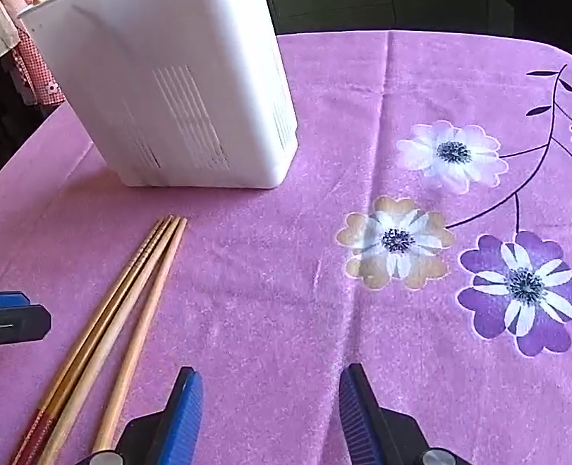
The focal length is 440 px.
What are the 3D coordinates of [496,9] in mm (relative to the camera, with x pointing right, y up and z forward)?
(831, 898, 1413)

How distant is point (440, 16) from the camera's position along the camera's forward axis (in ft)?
5.136

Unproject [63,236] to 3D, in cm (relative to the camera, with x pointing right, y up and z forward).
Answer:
(-16.9, 0.0, 30.0)

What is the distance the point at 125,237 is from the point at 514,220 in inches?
9.63

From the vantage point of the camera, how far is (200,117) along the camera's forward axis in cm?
24.1

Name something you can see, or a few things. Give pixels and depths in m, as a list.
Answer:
- pink flowered tablecloth [481, 234]: 0.221 m

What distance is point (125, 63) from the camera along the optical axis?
221mm

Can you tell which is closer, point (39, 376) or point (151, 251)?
point (39, 376)

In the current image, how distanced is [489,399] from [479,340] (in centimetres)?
2.9

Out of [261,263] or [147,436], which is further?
[261,263]

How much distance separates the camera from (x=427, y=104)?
310 millimetres

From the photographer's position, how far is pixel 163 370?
8.08 inches

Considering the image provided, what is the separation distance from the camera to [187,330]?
0.719 ft

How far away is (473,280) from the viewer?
20.3 cm

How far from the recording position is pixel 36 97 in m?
1.114

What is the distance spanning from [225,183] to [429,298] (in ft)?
0.494

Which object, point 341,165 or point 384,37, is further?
point 384,37

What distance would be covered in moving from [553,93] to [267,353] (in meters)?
0.304
